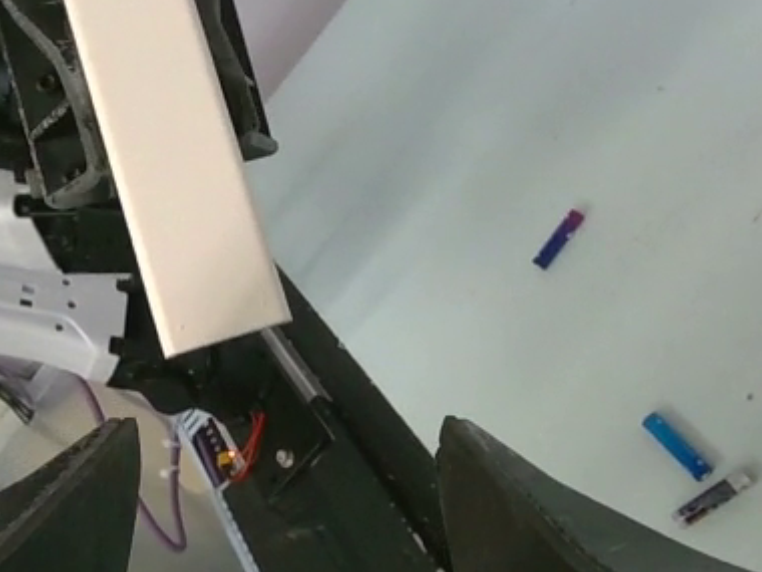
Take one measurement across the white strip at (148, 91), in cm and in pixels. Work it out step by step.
Physical size ≈ 2.7 cm
Endpoints: (95, 107), (215, 72)
Size in pixels = sqrt((215 - 95)^2 + (107 - 72)^2) = 125 px
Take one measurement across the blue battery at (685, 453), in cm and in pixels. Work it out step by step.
Physical size ≈ 4.3 cm
Endpoints: (647, 415), (707, 475)
Size in pixels = sqrt((707 - 647)^2 + (475 - 415)^2) = 85 px
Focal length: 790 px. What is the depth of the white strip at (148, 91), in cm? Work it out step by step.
Distance from the camera = focal length * physical size / size in pixels = 790 * 2.7 / 125 = 17.1 cm
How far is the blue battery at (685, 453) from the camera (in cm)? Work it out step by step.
Distance from the camera = focal length * physical size / size in pixels = 790 * 4.3 / 85 = 40.0 cm
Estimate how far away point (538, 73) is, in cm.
57.7
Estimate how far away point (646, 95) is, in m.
0.510
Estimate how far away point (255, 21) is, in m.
0.791
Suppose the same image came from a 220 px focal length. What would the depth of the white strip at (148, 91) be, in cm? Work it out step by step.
Distance from the camera = focal length * physical size / size in pixels = 220 * 2.7 / 125 = 4.8 cm
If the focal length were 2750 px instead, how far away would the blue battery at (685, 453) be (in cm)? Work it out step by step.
Distance from the camera = focal length * physical size / size in pixels = 2750 * 4.3 / 85 = 139.1 cm
